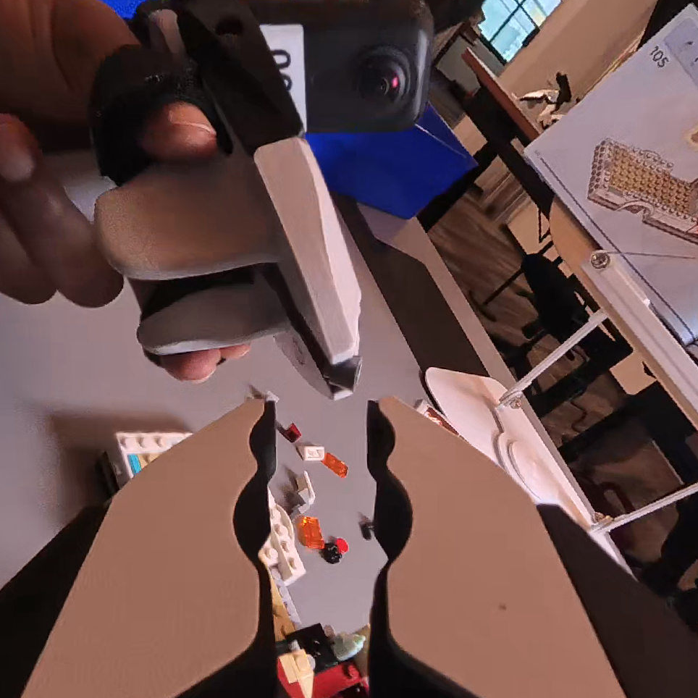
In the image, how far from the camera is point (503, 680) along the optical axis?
6.3 cm

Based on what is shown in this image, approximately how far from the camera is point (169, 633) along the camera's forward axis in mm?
67

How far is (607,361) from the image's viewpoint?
206.4 centimetres

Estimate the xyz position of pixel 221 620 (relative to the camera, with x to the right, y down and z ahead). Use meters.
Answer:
(-0.017, 0.035, 0.069)

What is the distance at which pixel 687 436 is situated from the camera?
5.265 feet

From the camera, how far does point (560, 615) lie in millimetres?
72

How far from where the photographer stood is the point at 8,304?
0.258 meters

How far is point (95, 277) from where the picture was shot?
0.184 m

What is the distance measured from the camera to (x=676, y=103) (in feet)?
1.443

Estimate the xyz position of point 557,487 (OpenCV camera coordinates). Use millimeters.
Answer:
(186, 132, 520)

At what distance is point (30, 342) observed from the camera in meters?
0.252
